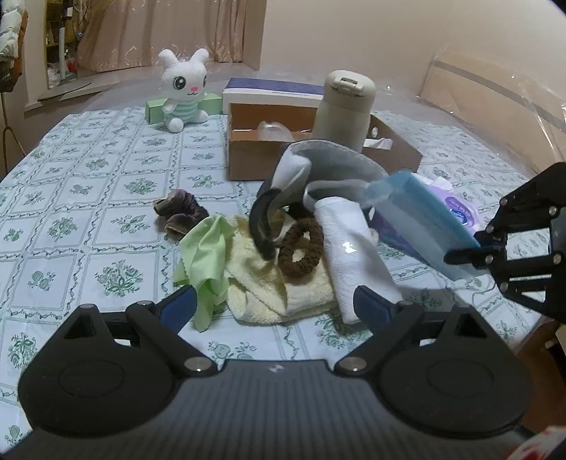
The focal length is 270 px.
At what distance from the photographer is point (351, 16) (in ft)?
3.80

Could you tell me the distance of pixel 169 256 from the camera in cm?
25.6

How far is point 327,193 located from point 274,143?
0.13 metres

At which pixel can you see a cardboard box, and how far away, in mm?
(255, 156), 366 mm

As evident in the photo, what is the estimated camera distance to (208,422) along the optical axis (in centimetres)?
3.9

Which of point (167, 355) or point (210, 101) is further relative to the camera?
point (210, 101)

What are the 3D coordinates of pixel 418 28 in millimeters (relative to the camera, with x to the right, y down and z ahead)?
(989, -1350, 1242)

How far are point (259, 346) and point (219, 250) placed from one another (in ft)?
0.28

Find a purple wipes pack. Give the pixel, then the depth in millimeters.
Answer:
(460, 209), 260 millimeters

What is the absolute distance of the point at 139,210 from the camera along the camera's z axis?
30.5cm

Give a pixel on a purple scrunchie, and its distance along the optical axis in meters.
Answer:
[180, 212], 0.276 meters

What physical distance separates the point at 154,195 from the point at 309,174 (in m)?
0.21

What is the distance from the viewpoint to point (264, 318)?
211mm

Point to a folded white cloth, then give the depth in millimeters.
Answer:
[350,255], 217 millimeters

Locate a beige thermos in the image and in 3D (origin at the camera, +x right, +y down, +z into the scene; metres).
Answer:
(345, 106), at (0.077, -0.130, 0.265)

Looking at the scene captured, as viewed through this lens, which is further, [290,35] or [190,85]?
[290,35]

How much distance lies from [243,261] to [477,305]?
0.28 metres

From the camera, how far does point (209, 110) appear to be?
62.3cm

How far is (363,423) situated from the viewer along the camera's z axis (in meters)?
0.04

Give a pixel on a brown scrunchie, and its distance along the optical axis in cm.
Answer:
(301, 248), 23.4 cm

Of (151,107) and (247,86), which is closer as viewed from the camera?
(151,107)

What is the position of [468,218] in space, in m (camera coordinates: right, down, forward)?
(0.228, -0.007, 0.252)

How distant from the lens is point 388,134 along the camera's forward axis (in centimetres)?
51.0
